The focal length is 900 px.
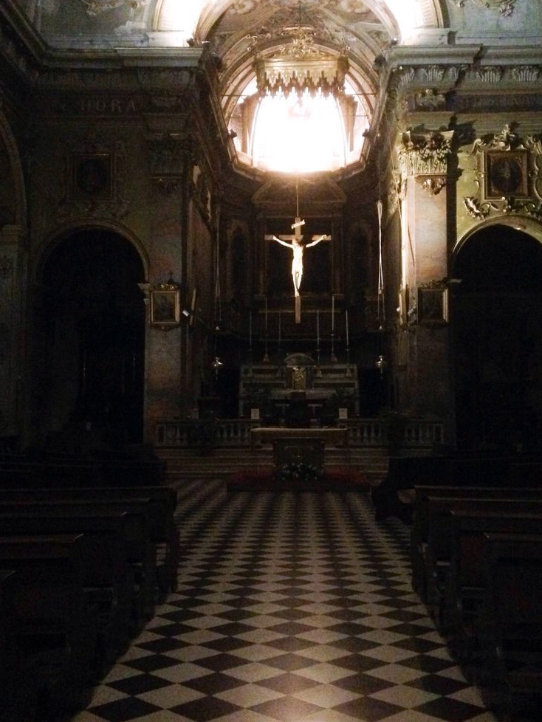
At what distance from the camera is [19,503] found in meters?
5.83

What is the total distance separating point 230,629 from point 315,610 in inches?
31.7

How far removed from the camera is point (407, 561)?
8778 millimetres

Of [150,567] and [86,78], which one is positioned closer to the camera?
[150,567]

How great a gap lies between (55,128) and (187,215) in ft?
12.1

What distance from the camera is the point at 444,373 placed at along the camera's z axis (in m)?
20.3

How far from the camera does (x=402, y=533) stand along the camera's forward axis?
417 inches

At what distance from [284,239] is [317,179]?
3.71 m

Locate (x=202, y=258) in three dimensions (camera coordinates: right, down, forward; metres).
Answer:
(-1.91, -2.88, 25.15)

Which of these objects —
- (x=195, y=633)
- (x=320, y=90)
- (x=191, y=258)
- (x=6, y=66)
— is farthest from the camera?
(x=320, y=90)

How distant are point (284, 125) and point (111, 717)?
31.9 meters

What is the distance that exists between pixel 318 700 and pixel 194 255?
18937 millimetres

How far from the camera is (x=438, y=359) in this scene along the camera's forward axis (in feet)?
66.7

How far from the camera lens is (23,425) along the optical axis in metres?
19.7

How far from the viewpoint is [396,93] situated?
885 inches

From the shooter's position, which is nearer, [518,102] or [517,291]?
[518,102]

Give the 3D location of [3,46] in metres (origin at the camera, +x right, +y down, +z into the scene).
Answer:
(-5.51, -6.46, 18.41)

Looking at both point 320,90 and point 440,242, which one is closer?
point 440,242

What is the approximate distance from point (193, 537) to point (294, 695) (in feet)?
18.5

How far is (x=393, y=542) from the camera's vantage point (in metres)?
9.91

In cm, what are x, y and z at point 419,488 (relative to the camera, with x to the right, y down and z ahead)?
(121, 104, 741)

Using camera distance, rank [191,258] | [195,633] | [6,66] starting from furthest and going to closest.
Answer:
[191,258] → [6,66] → [195,633]

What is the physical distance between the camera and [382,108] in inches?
991
